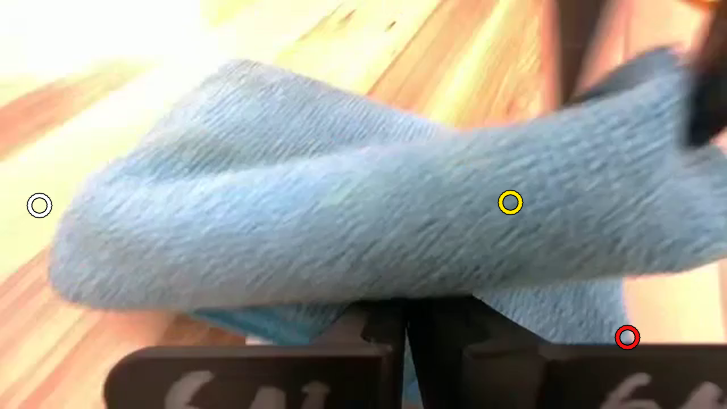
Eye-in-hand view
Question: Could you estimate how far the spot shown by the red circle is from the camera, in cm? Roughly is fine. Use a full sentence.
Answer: Judging by eye, the spot shown by the red circle is 12 cm from the camera.

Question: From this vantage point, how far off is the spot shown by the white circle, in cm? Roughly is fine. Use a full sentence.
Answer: The distance from the camera to the spot shown by the white circle is 13 cm.

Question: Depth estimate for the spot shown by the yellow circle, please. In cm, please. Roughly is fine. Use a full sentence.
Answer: The distance between the lens and the spot shown by the yellow circle is 7 cm.

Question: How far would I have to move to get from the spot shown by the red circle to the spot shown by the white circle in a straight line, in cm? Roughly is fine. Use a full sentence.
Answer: The direct distance between the spot shown by the red circle and the spot shown by the white circle works out to 20 cm.

